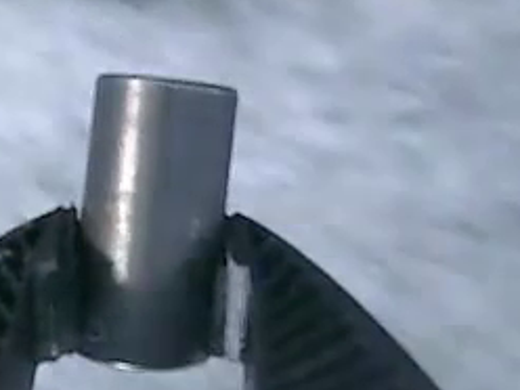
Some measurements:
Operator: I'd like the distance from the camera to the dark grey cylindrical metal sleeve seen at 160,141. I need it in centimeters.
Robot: Somewhere near 11.7 centimeters.
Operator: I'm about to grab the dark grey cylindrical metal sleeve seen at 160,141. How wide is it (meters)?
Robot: roughly 0.018 meters
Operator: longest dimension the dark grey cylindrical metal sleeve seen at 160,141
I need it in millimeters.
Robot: around 36 millimeters
